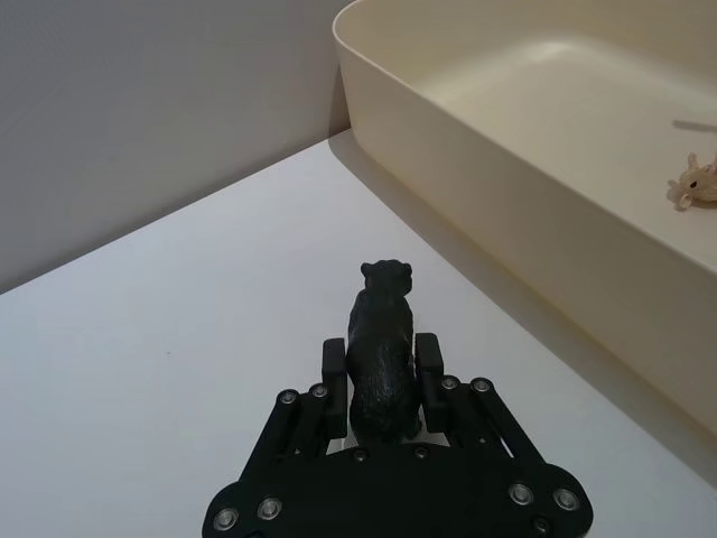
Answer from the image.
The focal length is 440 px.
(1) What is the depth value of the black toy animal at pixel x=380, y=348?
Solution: 16.1 cm
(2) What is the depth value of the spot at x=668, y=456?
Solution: 18.5 cm
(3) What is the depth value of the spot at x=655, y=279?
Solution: 15.5 cm
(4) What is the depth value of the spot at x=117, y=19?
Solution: 21.0 cm
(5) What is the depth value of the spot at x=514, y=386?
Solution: 20.6 cm
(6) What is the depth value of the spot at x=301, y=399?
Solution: 14.9 cm
